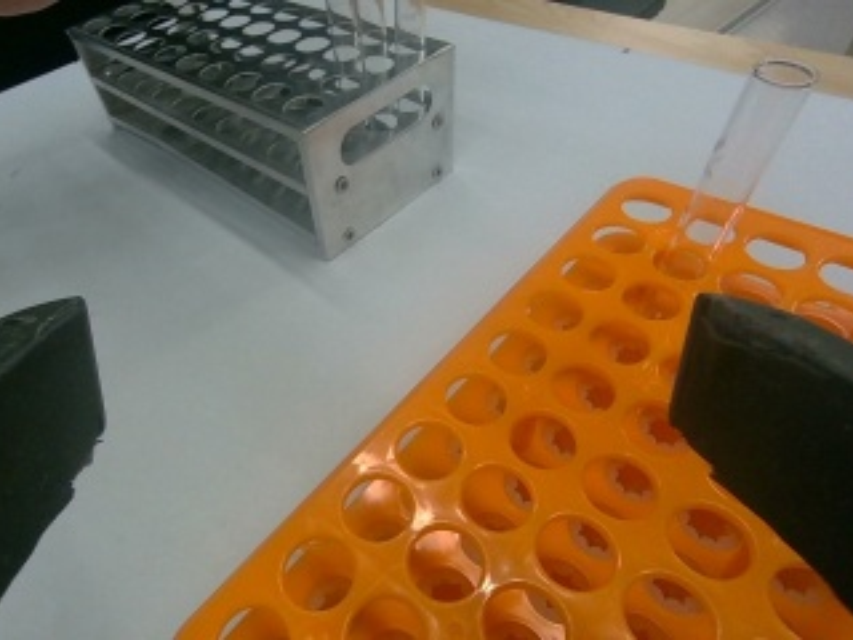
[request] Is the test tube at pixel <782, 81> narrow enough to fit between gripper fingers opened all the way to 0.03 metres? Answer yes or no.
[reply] yes
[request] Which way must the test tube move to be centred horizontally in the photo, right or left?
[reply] left
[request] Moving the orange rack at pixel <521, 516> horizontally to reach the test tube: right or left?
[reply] right
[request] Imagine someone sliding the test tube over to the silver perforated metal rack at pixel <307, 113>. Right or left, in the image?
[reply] left
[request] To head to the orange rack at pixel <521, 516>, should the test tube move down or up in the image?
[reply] down
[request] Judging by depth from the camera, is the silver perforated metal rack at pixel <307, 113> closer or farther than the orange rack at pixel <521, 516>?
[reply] farther
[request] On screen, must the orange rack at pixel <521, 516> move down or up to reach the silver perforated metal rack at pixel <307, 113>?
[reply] up
